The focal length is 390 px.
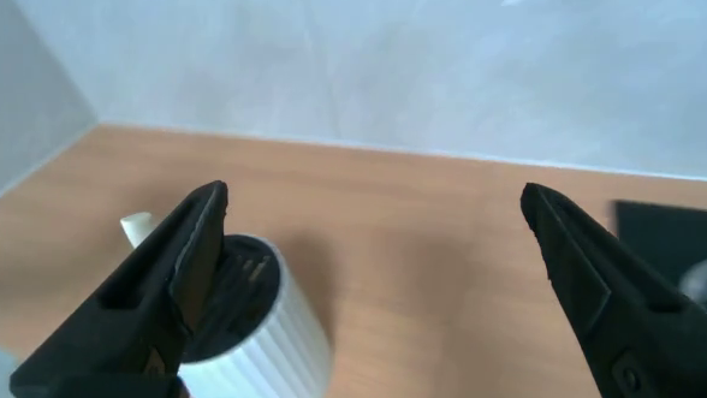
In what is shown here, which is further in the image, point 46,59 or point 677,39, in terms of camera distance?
point 46,59

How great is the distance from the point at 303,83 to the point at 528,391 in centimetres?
65.6

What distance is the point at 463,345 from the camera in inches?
20.79

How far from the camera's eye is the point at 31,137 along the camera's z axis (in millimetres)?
1013

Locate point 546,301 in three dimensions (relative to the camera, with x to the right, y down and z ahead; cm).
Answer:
(27.5, 14.6, 56.1)

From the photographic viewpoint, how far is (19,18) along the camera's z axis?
3.129 feet

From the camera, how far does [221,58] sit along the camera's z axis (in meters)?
0.837

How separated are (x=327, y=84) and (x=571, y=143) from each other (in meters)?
0.464

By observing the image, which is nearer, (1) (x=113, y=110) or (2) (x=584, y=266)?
(2) (x=584, y=266)

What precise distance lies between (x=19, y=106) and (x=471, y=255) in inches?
44.97

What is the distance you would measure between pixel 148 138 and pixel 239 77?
43.2 cm

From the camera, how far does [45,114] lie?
1033 mm

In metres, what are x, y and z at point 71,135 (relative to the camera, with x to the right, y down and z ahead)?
(-0.803, -0.182, 1.098)

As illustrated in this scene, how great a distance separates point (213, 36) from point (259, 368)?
0.696 meters

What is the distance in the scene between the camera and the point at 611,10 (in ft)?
1.790

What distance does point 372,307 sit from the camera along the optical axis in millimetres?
593

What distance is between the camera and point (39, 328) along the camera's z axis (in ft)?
2.167

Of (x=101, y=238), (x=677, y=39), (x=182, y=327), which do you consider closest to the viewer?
(x=182, y=327)

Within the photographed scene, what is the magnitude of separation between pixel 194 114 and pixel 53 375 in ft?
3.383

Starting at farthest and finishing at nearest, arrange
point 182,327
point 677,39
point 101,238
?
point 101,238 → point 677,39 → point 182,327

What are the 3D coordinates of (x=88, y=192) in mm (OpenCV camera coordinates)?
(-666, -15, 969)

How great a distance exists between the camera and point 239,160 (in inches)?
37.81

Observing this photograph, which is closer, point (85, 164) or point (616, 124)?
point (616, 124)
